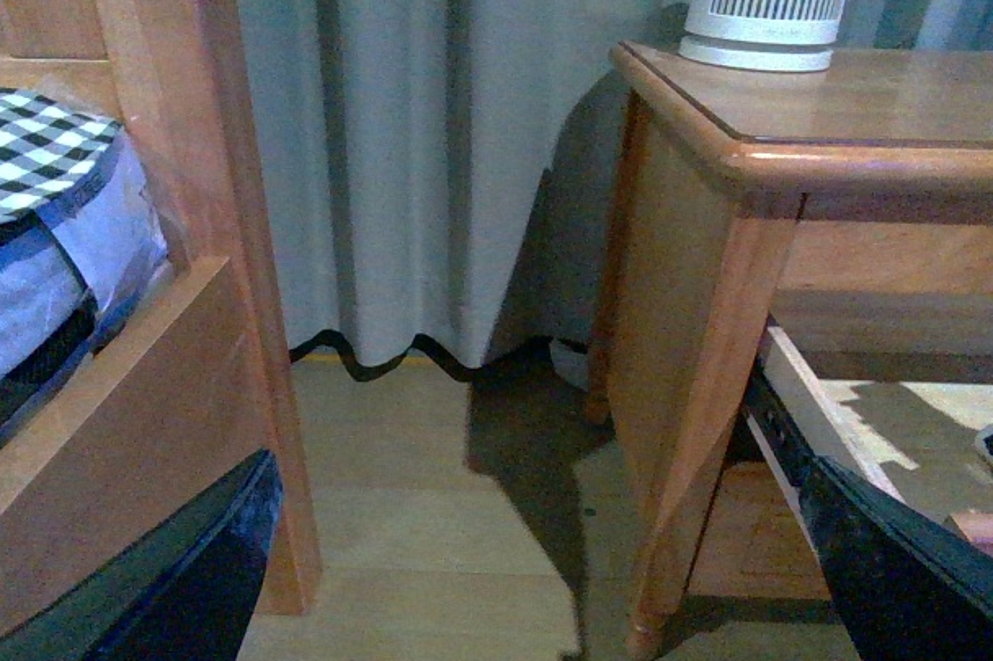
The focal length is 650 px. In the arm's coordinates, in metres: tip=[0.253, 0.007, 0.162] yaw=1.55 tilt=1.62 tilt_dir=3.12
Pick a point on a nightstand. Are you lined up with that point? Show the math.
Nightstand: at (693, 268)
Where the gripper would land if it went straight down: below the picture
Offset right in the picture: about 0.139 m
Offset up in the picture: about 0.333 m
Picture right, in the arm's axes = (cos(yaw), sin(yaw)) = (cos(1.55), sin(1.55)) = (0.021, 1.000)
Picture up, in the arm's axes = (-sin(yaw), cos(yaw)) = (-1.000, 0.021)
Move = offset right * picture right + offset up * picture up = 0.139 * (0.021, 1.000) + 0.333 * (-1.000, 0.021) = (-0.330, 0.146) m
Goal = tip + move = (0.253, 0.007) + (-0.330, 0.146) = (-0.077, 0.153) m
Length of the move = sqrt((-0.330)^2 + 0.146^2) = 0.361 m
Lined up (within 0.02 m)? 0.361 >= 0.02, so no
